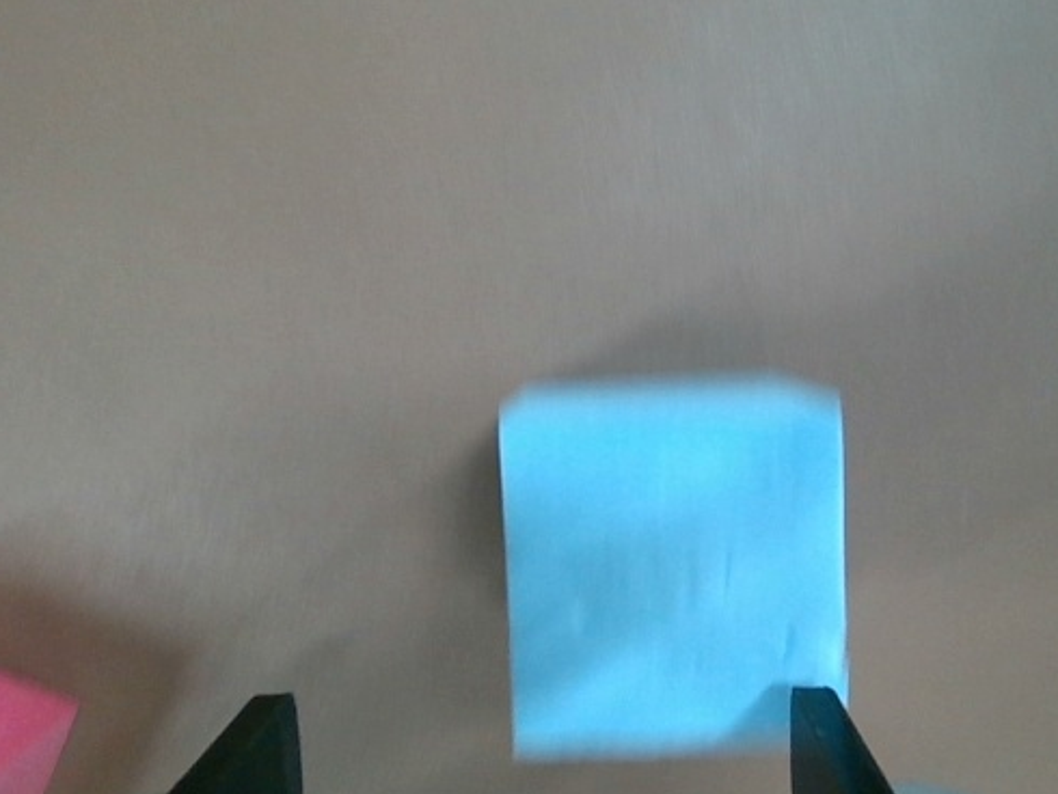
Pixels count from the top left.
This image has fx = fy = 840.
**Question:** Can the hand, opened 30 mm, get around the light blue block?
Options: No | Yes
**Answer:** No

